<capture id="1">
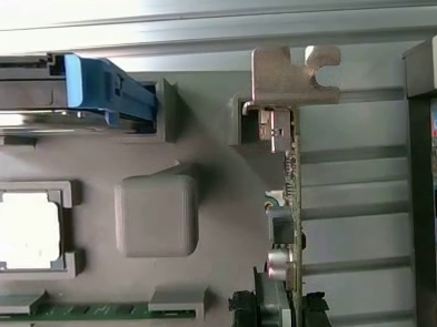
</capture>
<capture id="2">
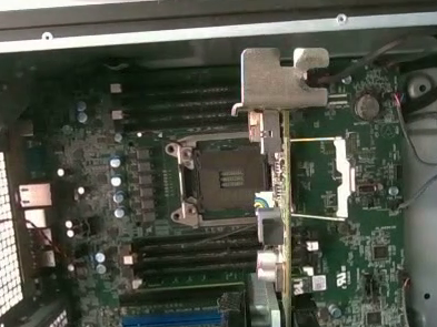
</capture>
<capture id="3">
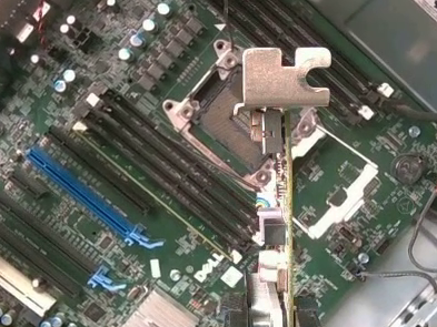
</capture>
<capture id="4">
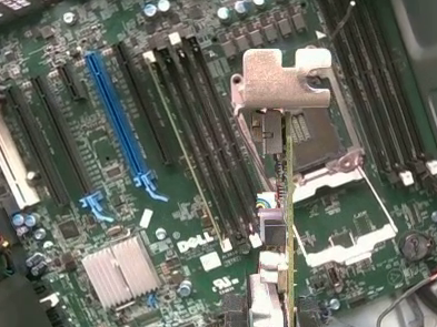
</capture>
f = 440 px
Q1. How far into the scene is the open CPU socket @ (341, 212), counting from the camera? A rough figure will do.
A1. approximately 12 inches

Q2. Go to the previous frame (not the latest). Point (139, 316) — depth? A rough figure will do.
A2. approximately 13 inches

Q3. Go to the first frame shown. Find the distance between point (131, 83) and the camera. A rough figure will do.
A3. approximately 8 inches

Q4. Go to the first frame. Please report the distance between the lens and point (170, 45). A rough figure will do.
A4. approximately 12 inches

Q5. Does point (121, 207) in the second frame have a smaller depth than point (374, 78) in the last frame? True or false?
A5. false

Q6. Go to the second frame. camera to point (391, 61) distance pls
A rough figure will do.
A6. approximately 13 inches

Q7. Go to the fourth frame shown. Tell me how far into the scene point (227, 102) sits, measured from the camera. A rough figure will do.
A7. approximately 12 inches

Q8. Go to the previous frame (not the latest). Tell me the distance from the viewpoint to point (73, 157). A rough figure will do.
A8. approximately 12 inches

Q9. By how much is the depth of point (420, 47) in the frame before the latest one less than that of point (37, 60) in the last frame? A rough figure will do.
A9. 3 inches

